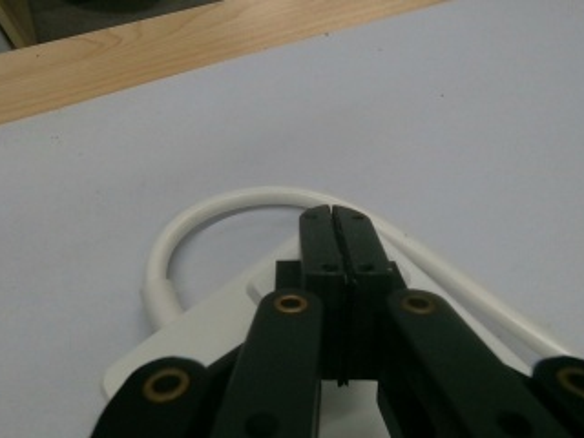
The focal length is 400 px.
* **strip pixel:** <205, 333>
